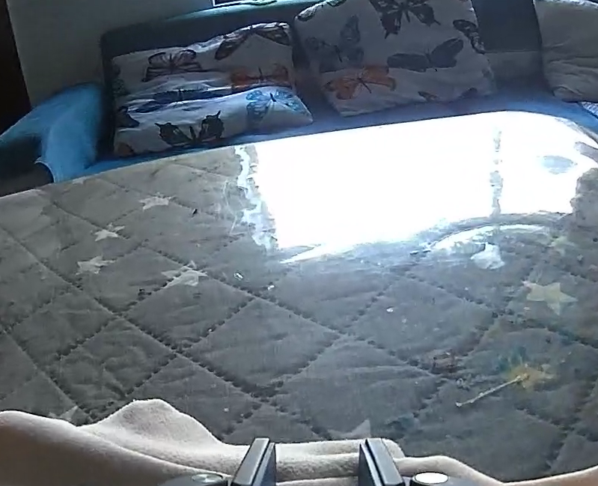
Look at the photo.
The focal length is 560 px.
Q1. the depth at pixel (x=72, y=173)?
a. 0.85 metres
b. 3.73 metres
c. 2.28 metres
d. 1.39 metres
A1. d

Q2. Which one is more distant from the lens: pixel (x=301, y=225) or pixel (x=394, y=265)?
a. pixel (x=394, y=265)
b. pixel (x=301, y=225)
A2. b

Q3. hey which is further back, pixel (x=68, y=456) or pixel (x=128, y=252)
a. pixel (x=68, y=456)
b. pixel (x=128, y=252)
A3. b

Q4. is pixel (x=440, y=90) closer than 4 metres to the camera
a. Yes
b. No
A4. a

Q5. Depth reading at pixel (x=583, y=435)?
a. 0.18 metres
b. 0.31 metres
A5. a

